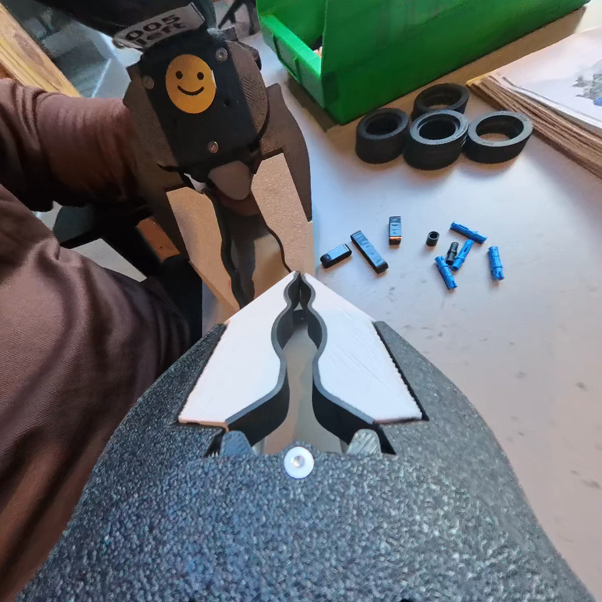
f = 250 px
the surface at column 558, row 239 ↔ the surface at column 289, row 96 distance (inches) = 12.5
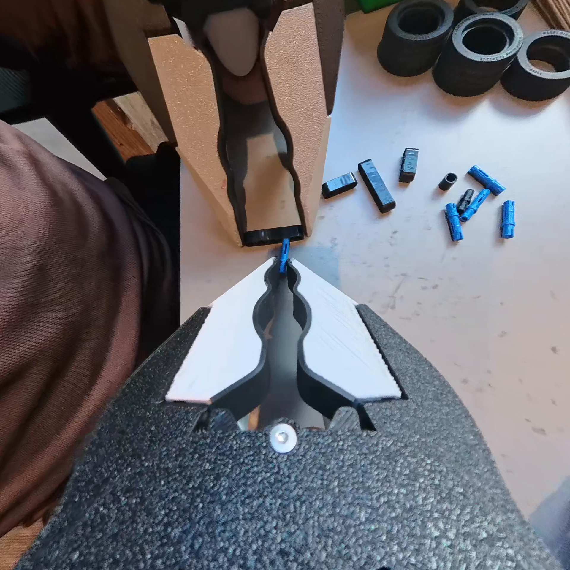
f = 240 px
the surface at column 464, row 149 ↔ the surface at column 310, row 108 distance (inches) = 4.6
